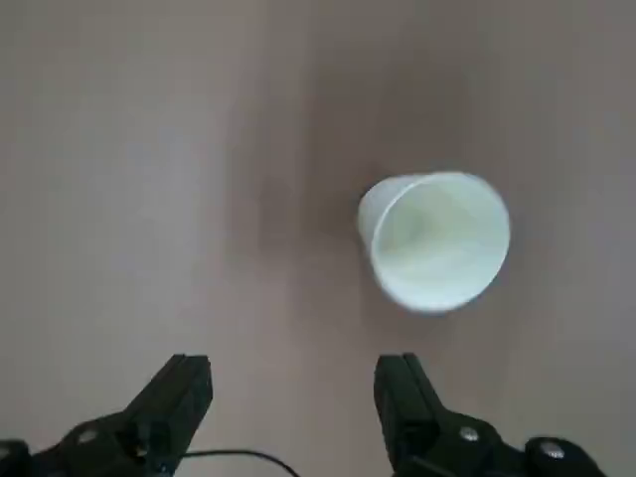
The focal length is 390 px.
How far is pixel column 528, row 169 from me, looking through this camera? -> 29 centimeters
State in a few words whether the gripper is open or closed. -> The gripper is open.
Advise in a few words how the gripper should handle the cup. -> Grip its sides gently.
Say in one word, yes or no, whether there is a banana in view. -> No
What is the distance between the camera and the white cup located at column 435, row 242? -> 27 centimeters
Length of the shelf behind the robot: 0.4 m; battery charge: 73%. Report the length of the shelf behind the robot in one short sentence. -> The shelf behind the robot is 0.4 m long.
